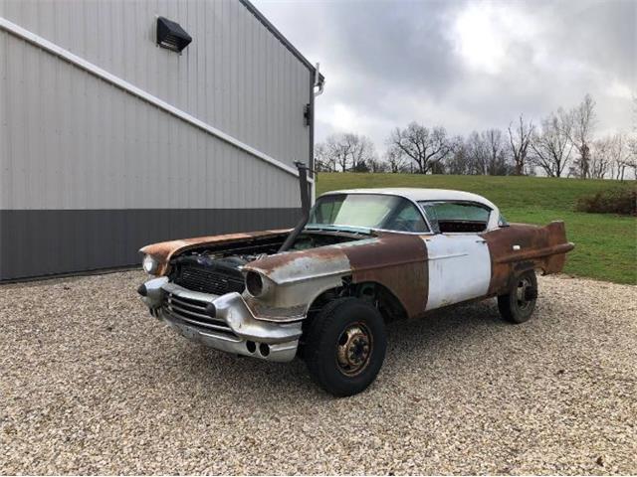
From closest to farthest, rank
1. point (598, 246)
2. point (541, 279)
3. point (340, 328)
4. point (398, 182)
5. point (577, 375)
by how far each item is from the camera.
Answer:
point (340, 328) < point (577, 375) < point (541, 279) < point (598, 246) < point (398, 182)

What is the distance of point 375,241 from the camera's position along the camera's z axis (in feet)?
12.1

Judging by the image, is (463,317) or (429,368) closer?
(429,368)

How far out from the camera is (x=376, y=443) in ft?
9.02

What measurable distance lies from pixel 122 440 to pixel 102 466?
0.84ft

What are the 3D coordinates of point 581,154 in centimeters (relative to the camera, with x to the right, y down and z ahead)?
(2984, -953, 5288)

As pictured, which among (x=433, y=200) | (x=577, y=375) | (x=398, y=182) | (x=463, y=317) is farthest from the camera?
(x=398, y=182)

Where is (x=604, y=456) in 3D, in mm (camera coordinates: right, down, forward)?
(1614, 1232, 2631)

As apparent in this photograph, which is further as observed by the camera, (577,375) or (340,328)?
(577,375)

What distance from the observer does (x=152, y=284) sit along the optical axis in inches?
149

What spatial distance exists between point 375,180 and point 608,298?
110 ft

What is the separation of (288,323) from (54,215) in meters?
5.64

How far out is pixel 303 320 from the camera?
320cm

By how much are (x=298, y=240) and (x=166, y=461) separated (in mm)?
2382

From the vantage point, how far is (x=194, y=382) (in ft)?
11.8

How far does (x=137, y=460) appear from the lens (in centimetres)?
255

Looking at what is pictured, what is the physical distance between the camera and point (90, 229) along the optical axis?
24.8 ft

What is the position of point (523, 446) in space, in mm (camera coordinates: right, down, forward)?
(1197, 1220, 2730)

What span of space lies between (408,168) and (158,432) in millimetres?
69818

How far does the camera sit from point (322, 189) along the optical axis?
107 feet

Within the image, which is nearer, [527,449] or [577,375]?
[527,449]

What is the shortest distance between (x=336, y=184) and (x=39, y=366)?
110 feet

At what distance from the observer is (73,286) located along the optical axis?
669cm
